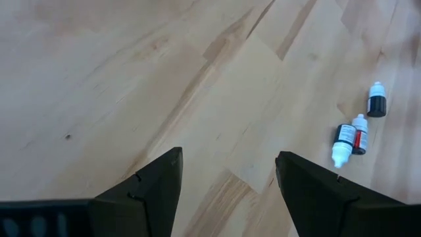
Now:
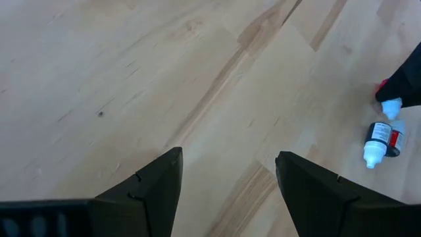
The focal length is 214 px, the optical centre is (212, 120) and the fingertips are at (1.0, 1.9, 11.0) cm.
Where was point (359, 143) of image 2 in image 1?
[328, 144]
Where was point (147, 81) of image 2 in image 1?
[115, 101]
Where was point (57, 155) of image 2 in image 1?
[25, 179]
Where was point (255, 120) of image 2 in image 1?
[224, 131]
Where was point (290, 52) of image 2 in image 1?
[256, 62]
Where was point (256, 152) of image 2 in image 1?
[226, 160]
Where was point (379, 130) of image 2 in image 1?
[345, 132]
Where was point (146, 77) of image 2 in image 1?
[113, 97]
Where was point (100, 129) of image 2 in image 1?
[69, 151]
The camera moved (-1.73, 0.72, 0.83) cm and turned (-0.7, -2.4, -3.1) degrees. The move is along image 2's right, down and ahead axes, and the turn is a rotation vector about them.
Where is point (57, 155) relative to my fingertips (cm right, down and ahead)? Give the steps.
In image 1: (25, 179)
Lens distortion: small
Without the rotation = (25, 179) rotated by (0.7, 2.4, 3.1) degrees = (38, 165)
Shift in x = 38 - 57 = -19 px
Pixels from centre = 38 - 212 = -174 px
Depth = (focal length * move right - pixels from centre * move ahead) / shift = (214 * (-1.73) - (-174) * 0.83) / (-19) = (-370.22 - (-144.42)) / (-19) = -225.8 / (-19) = 11.9 cm
Right of the camera = (x - centre x) * depth / focal length = (57 - 212) * 11.9 / 214 = -8.6 cm
Down from the camera = (y - centre y) * depth / focal length = (155 - 120) * 11.9 / 214 = 1.9 cm
From the fingertips = (right, down, depth) - fingertips = (-8.6, 1.9, 11.9) - (1.0, 1.9, 11.0) = (-9.6, 0.0, 0.9) cm
Between the fingers? no
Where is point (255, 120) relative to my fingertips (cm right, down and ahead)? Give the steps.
In image 1: (224, 131)
Lens distortion: small
Without the rotation = (224, 131) rotated by (0.7, 2.4, 3.1) degrees = (232, 129)
Shift in x = 232 - 255 = -23 px
Pixels from centre = 232 - 212 = 20 px
Depth = (focal length * move right - pixels from centre * move ahead) / shift = (214 * (-1.73) - 20 * 0.83) / (-23) = (-370.22 - 16.6) / (-23) = -386.82 / (-23) = 16.8 cm
Right of the camera = (x - centre x) * depth / focal length = (255 - 212) * 16.8 / 214 = 3.4 cm
Down from the camera = (y - centre y) * depth / focal length = (120 - 120) * 16.8 / 214 = 0.0 cm
From the fingertips = (right, down, depth) - fingertips = (3.4, 0.0, 16.8) - (1.0, 1.9, 11.0) = (2.4, -1.9, 5.8) cm
Between the fingers? no
